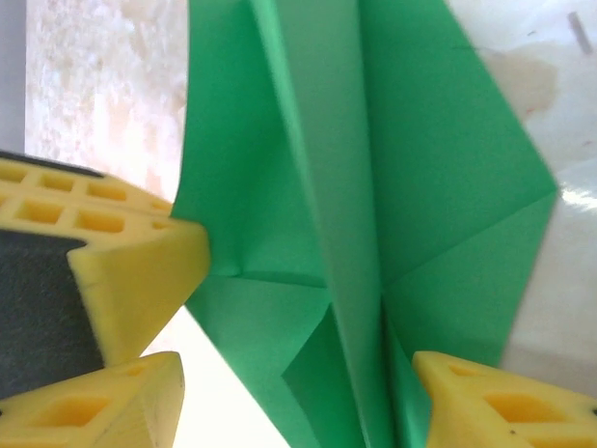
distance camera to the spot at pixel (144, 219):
0.094 m
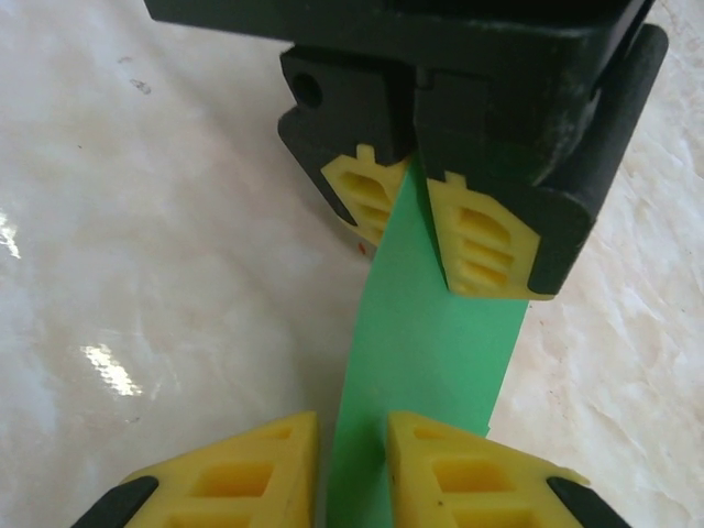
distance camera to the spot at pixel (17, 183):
0.103 m
